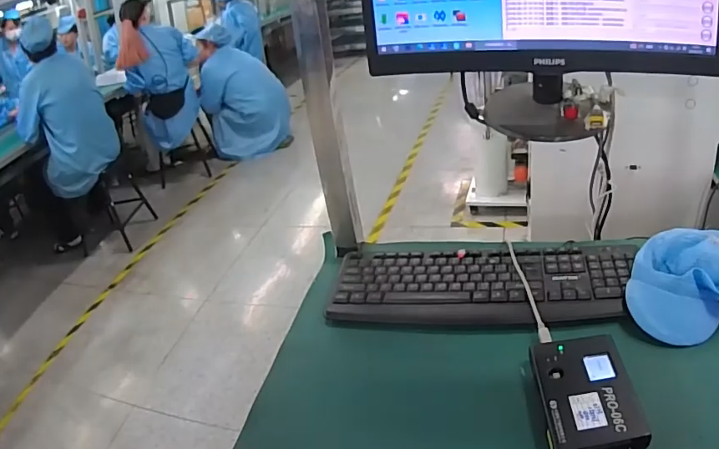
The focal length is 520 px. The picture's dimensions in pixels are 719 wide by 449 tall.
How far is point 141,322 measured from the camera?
192.3 centimetres

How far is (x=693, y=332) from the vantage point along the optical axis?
51.0 centimetres

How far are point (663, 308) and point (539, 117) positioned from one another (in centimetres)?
28.2

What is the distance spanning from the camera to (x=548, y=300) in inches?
24.31

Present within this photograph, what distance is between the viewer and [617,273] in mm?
625

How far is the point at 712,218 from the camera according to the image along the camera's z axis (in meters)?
0.919

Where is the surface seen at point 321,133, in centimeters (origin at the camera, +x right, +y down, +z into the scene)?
(-5.7, -13.2, 74.6)

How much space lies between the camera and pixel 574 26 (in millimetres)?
516

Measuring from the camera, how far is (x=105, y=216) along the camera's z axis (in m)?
2.777

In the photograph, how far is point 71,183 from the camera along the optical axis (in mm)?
2256

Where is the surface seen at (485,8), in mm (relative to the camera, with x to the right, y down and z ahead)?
(135, -245, 535)

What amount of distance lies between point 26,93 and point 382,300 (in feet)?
6.973

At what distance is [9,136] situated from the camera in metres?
2.043

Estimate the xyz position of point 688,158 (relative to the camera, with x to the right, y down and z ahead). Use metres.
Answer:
(0.664, -0.134, 0.894)
